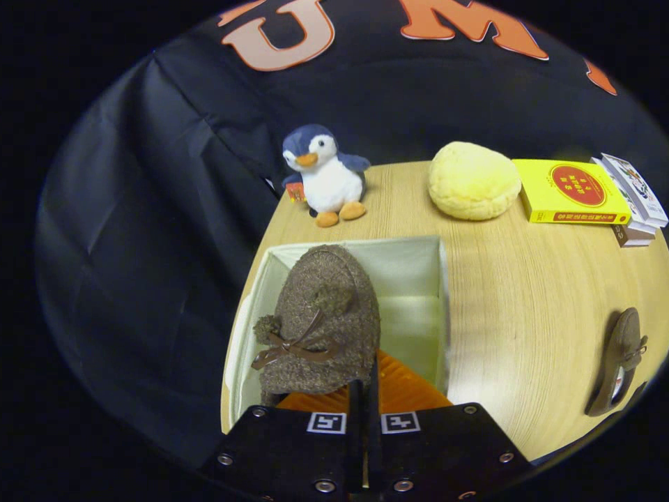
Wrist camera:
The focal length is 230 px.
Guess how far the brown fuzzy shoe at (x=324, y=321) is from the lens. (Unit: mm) Looks like 120 millimetres.
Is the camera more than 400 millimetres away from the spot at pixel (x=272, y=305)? No
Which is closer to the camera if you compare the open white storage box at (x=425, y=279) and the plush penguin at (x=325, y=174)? The open white storage box sits closer.
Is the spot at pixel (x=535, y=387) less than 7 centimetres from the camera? No
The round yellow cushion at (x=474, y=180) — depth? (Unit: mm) 287 millimetres, roughly.
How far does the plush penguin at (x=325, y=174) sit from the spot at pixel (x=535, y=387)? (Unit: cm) The distance is about 54.0 centimetres.
